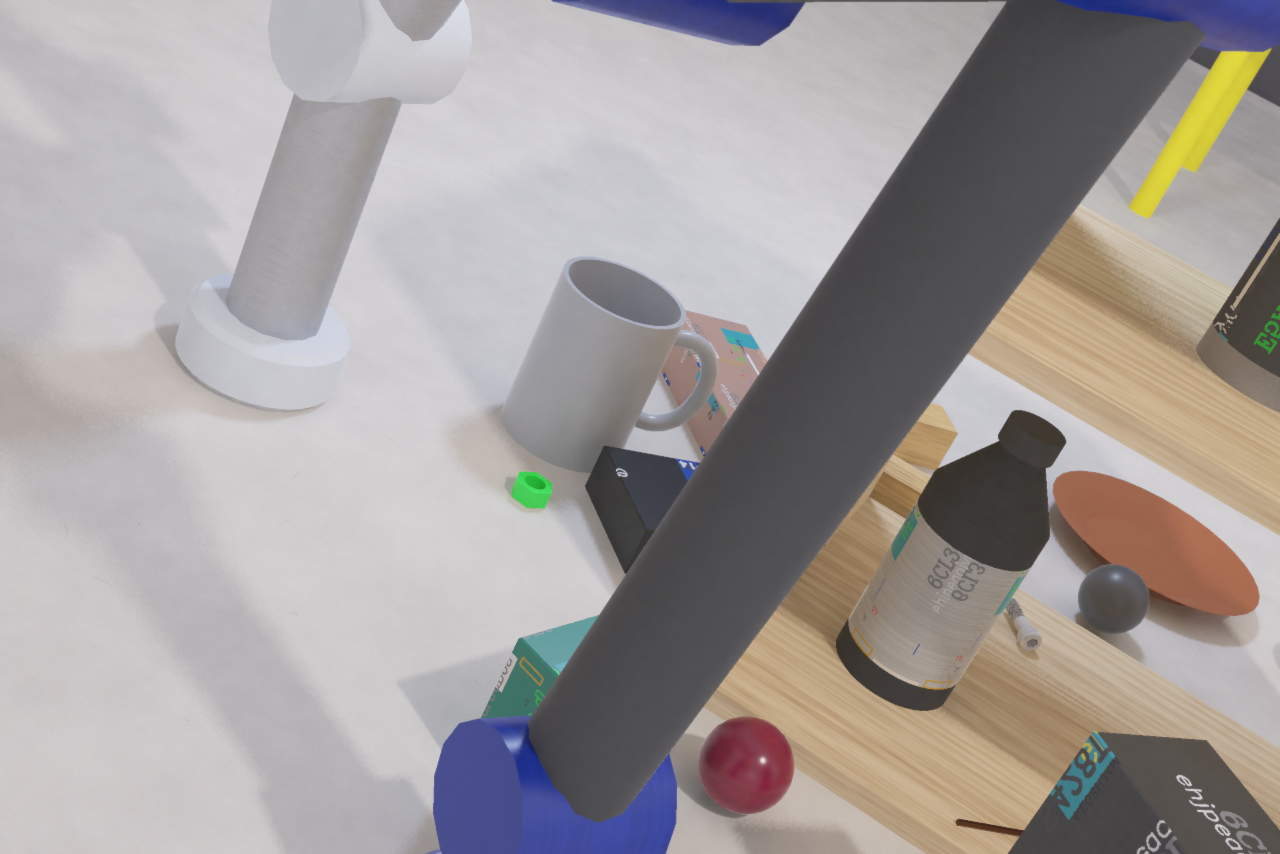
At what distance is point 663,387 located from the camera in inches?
42.93

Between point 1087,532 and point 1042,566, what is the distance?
79 mm

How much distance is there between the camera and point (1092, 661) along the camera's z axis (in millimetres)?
986

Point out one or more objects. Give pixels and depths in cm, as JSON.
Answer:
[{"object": "ball", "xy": [1113, 599], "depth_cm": 102.6}, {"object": "mug", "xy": [600, 365], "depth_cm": 92.1}]

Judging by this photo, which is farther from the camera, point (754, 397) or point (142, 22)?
point (142, 22)

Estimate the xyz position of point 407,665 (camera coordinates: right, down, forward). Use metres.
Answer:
(-0.103, 0.106, 0.751)

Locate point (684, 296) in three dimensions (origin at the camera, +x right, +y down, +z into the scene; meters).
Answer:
(0.032, -0.095, 1.230)

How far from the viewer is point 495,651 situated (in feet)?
2.578

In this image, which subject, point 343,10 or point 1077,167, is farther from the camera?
point 343,10

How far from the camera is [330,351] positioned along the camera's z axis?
0.884 metres

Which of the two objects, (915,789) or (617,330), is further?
(617,330)

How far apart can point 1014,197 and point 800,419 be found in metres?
0.084

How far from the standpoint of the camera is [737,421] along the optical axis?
0.473m

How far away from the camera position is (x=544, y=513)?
0.904m

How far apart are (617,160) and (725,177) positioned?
0.121 metres

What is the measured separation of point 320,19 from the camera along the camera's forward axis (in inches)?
31.08

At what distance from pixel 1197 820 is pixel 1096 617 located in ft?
1.530

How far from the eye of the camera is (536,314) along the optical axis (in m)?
1.105
